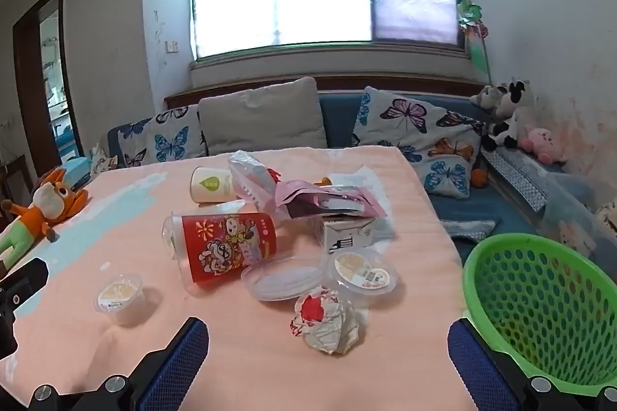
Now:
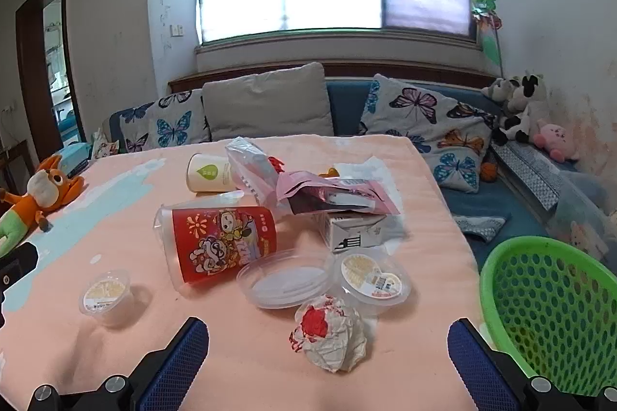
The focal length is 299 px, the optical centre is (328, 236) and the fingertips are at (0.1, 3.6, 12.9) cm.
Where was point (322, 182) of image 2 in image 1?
[316, 189]
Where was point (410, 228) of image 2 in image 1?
[398, 230]
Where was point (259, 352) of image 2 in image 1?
[262, 340]
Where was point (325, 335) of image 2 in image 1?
[322, 319]
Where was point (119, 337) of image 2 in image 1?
[132, 334]
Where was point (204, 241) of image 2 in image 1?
[212, 244]
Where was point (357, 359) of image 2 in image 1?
[351, 342]
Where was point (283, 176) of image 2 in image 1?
[281, 185]
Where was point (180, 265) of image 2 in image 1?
[190, 266]
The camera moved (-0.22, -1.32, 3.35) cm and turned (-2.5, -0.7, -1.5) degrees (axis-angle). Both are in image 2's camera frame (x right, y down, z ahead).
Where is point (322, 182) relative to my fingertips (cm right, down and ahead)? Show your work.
Same point in image 1: (316, 189)
Lens distortion: small
Without the rotation = (316, 189) rotated by (2.5, 0.7, 1.5) degrees = (321, 175)
Parallax in y = 175 - 182 = -7 px, too small to triangulate
Depth ≈ 30.5 cm
Right of the camera ≈ -0.6 cm
Down from the camera ≈ -5.7 cm
Offset = (right, down, depth) - fingertips = (-0.6, -5.7, 30.5) - (0.1, 3.6, 12.9) = (-0.7, -9.3, 17.6) cm
Would closing now pinch that exact spot? no
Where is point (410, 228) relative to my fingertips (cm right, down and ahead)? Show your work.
Same point in image 1: (398, 230)
Lens distortion: small
Without the rotation = (398, 230) rotated by (2.5, 0.7, 1.5) degrees = (402, 219)
Parallax in y = 219 - 228 = -9 px, too small to triangulate
Depth ≈ 36.9 cm
Right of the camera ≈ 10.4 cm
Down from the camera ≈ -1.1 cm
Offset = (right, down, depth) - fingertips = (10.4, -1.1, 36.9) - (0.1, 3.6, 12.9) = (10.3, -4.7, 24.0) cm
Would closing now pinch that exact spot? no
